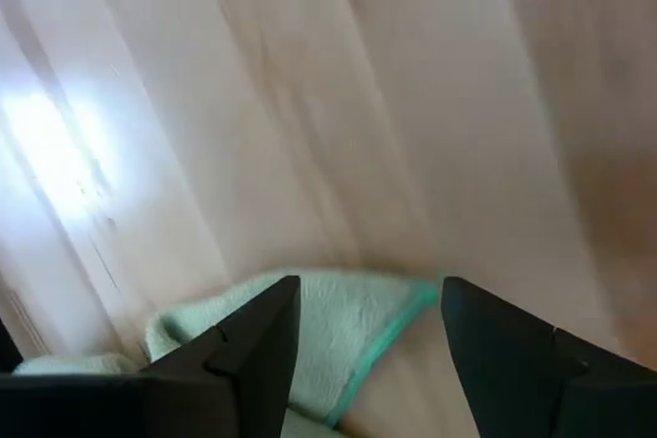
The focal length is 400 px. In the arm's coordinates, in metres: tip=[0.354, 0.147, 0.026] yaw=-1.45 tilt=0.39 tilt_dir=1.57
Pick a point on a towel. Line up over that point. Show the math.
Towel: at (359, 305)
Going straight down, the gripper lands at: (409, 253)
Offset right in the picture ~ -0.016 m
Offset up in the picture ~ -0.020 m
Picture right, in the arm's axes = (cos(yaw), sin(yaw)) = (cos(-1.45), sin(-1.45)) = (0.121, -0.993)
Picture up, in the arm's axes = (-sin(yaw), cos(yaw)) = (0.993, 0.121)
Move = offset right * picture right + offset up * picture up = -0.016 * (0.121, -0.993) + (-0.020) * (0.993, 0.121) = (-0.022, 0.013) m
Target = tip + move = (0.354, 0.147) + (-0.022, 0.013) = (0.332, 0.160) m
Distance to move = sqrt((-0.022)**2 + 0.013**2) = 0.026 m
Lined up already (within 0.02 m)? 0.026 >= 0.02, so no
